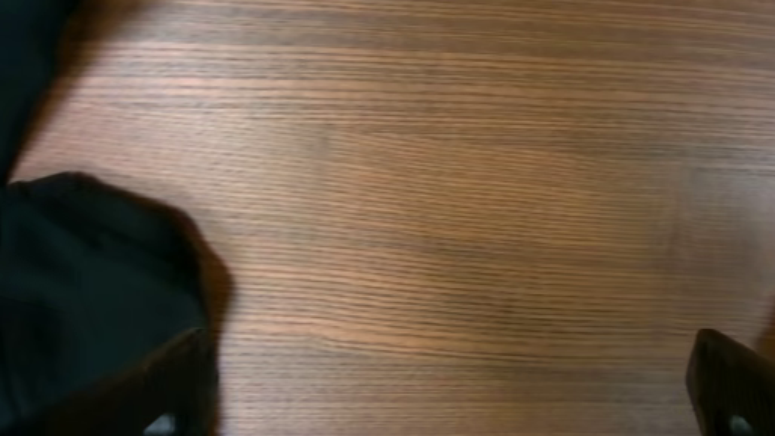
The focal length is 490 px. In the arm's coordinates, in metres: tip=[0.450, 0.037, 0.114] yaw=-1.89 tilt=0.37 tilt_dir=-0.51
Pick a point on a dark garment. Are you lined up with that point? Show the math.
Dark garment: at (88, 300)
Where the gripper would land: (434, 230)
Offset right in the image ≈ -0.136 m
Offset up in the image ≈ -0.024 m
Image right, in the arm's axes = (cos(yaw), sin(yaw)) = (cos(-1.89), sin(-1.89)) = (-0.314, -0.949)
Image up, in the arm's axes = (-sin(yaw), cos(yaw)) = (0.949, -0.314)
Move = offset right * image right + offset up * image up = -0.136 * (-0.314, -0.949) + (-0.024) * (0.949, -0.314) = (0.020, 0.137) m
New position = tip + move = (0.450, 0.037) + (0.020, 0.137) = (0.470, 0.174) m
Distance to move = sqrt(0.020^2 + 0.137^2) = 0.138 m
Lined up (within 0.02 m)? 0.138 >= 0.02, so no
